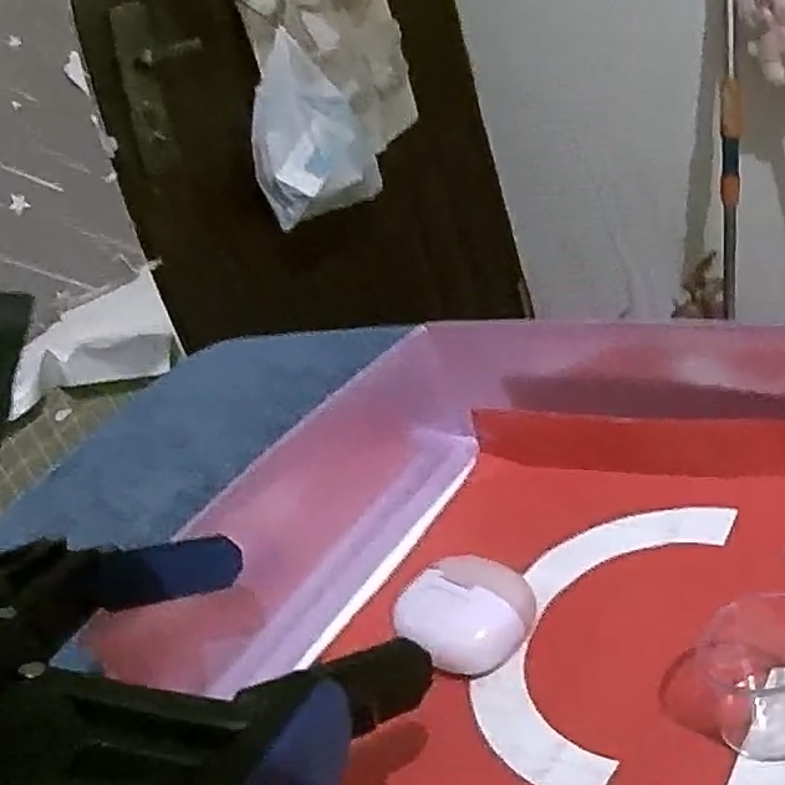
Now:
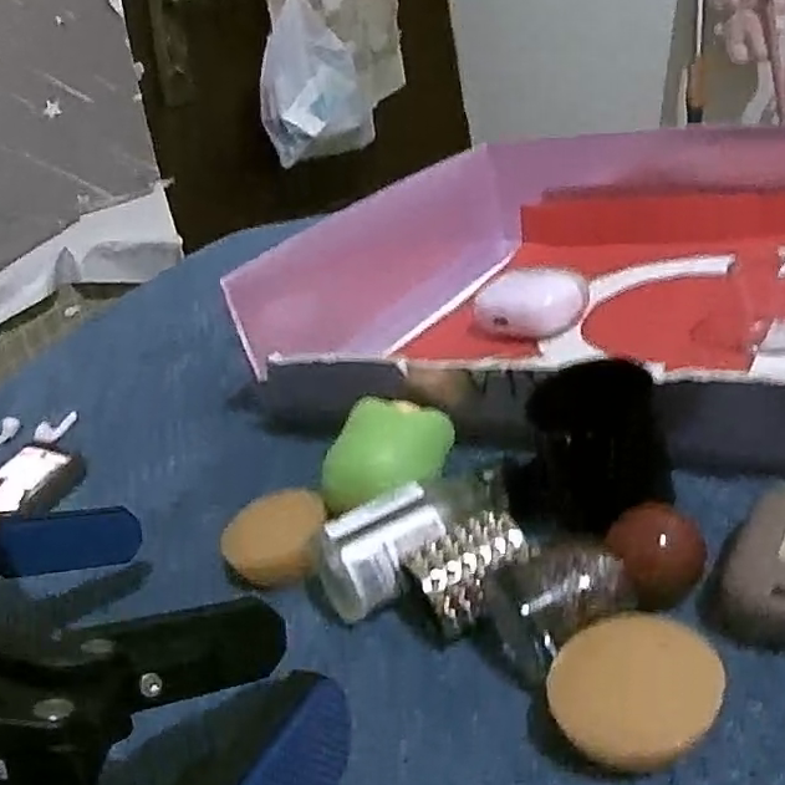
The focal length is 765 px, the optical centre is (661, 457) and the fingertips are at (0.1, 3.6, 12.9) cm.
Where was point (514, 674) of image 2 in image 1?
out of view
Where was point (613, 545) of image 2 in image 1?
out of view
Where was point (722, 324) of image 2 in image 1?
[701, 677]
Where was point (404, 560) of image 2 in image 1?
out of view
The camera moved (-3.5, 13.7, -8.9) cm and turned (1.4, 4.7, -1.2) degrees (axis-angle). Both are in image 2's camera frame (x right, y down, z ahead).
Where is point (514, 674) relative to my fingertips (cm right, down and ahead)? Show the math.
In image 1: out of view, so can't triangulate
Depth ~ 18.3 cm
Right of the camera ~ -3.7 cm
Down from the camera ~ 5.4 cm
From the fingertips = (right, down, depth) - fingertips = (-3.7, 5.4, 18.3) - (0.1, 3.6, 12.9) = (-3.8, 1.8, 5.4) cm
Between the fingers? no
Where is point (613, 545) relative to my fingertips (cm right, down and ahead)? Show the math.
In image 1: out of view, so can't triangulate
Depth ~ 19.0 cm
Right of the camera = (x - centre x) * depth / focal length = (613 - 661) * 19.0 / 765 = -1.2 cm
Down from the camera = (y - centre y) * depth / focal length = (545 - 457) * 19.0 / 765 = 2.2 cm
From the fingertips = (right, down, depth) - fingertips = (-1.2, 2.2, 19.0) - (0.1, 3.6, 12.9) = (-1.3, -1.4, 6.1) cm
Between the fingers? no
